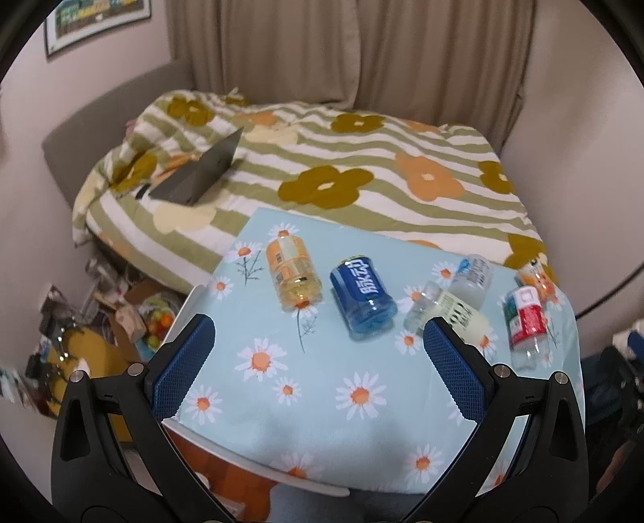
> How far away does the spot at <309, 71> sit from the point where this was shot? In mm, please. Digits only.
1171
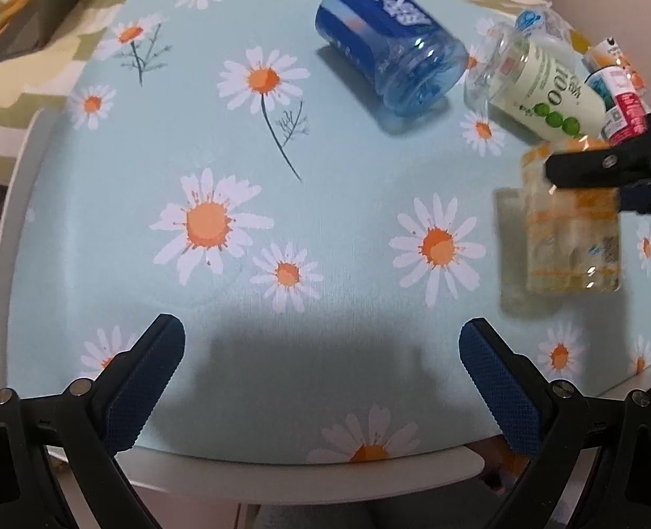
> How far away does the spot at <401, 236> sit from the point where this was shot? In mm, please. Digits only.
185
